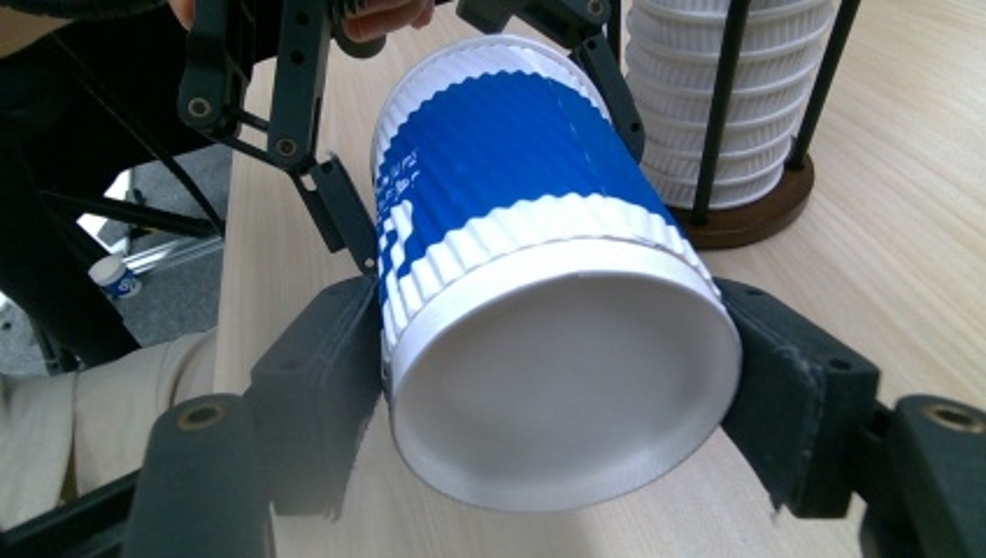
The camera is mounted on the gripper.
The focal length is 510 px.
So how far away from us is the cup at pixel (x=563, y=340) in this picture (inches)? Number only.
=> 3
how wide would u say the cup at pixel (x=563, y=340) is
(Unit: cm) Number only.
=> 5
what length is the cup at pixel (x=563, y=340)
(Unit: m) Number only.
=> 0.10
